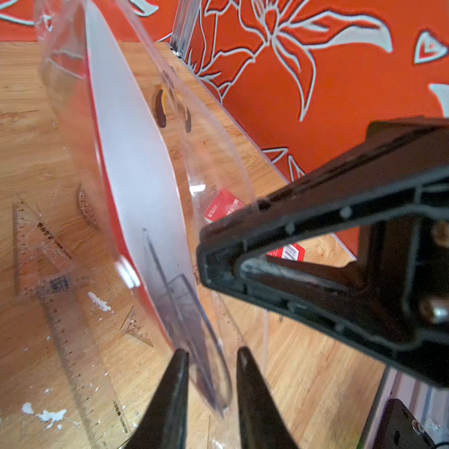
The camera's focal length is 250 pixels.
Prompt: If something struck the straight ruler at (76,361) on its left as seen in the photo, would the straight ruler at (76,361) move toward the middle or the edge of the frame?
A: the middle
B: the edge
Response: A: the middle

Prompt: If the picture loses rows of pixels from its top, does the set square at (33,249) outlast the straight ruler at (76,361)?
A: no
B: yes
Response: A: no

